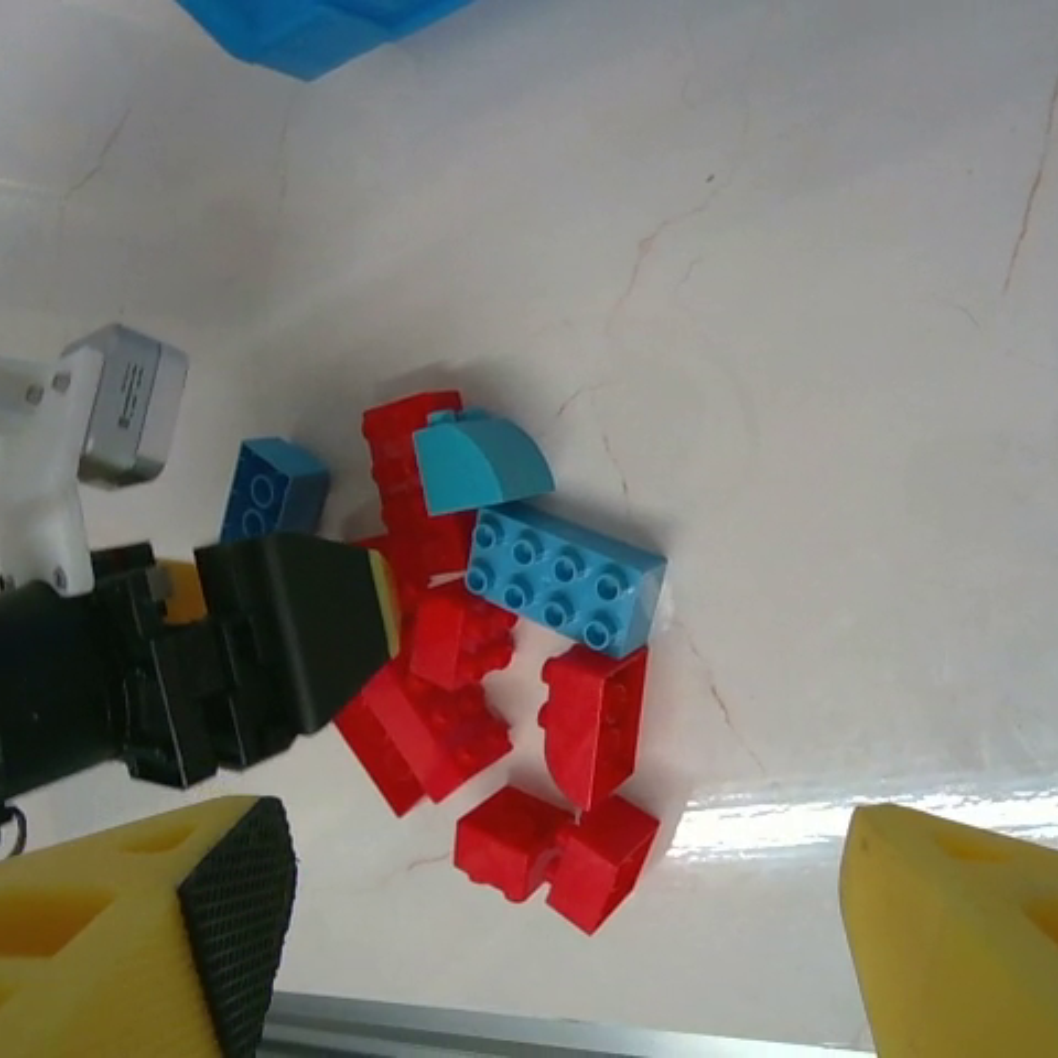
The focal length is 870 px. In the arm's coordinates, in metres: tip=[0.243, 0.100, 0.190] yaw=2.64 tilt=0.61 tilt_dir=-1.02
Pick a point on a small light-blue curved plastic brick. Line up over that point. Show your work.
Small light-blue curved plastic brick: pixel (479, 461)
Spot straight below the gripper: (891, 555)
Gap right in the image ≈ -0.121 m
Gap up in the image ≈ 0.023 m
Image right, in the arm's axes = (cos(yaw), sin(yaw)) = (cos(2.64), sin(2.64)) = (-0.877, 0.481)
Image up, in the arm's axes = (-sin(yaw), cos(yaw)) = (-0.481, -0.877)
Move = gap right · image right + gap up · image up = -0.121 · (-0.877, 0.481) + 0.023 · (-0.481, -0.877) = (0.095, -0.078) m
New position = tip + move = (0.243, 0.100) + (0.095, -0.078) = (0.338, 0.022) m
Length of the move = √(0.095² + (-0.078)²) = 0.123 m
Lined up already (within 0.02 m)? 0.123 ≥ 0.02, so no
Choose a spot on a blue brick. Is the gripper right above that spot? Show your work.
Blue brick: pixel (552, 571)
Spot straight below the gripper: (891, 555)
Gap right in the image ≈ -0.098 m
Gap up in the image ≈ -0.013 m
Image right, in the arm's axes = (cos(yaw), sin(yaw)) = (cos(2.64), sin(2.64)) = (-0.877, 0.481)
Image up, in the arm's axes = (-sin(yaw), cos(yaw)) = (-0.481, -0.877)
Move = gap right · image right + gap up · image up = -0.098 · (-0.877, 0.481) + (-0.013) · (-0.481, -0.877) = (0.092, -0.036) m
New position = tip + move = (0.243, 0.100) + (0.092, -0.036) = (0.335, 0.064) m
Length of the move = √(0.092² + (-0.036)²) = 0.099 m
Lined up (within 0.02 m)? 0.099 ≥ 0.02, so no
